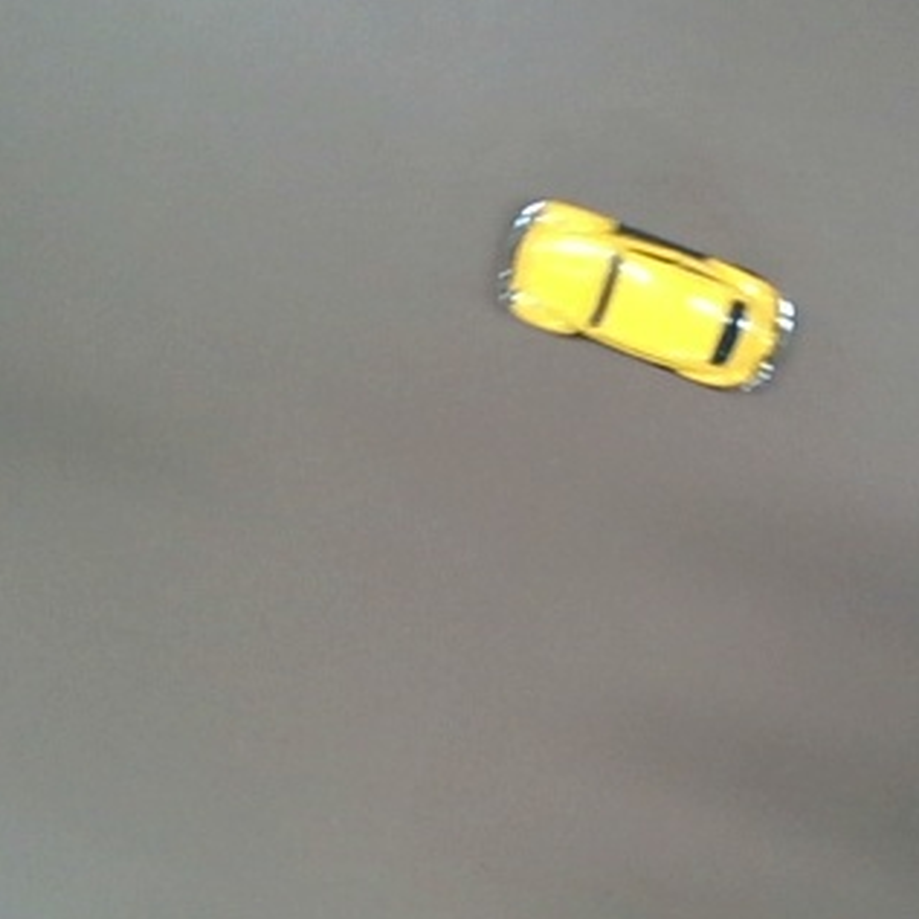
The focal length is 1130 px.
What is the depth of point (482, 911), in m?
0.54
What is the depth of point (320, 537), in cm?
48.2
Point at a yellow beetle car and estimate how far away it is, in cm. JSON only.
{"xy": [584, 273], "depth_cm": 41.8}
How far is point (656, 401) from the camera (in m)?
0.46
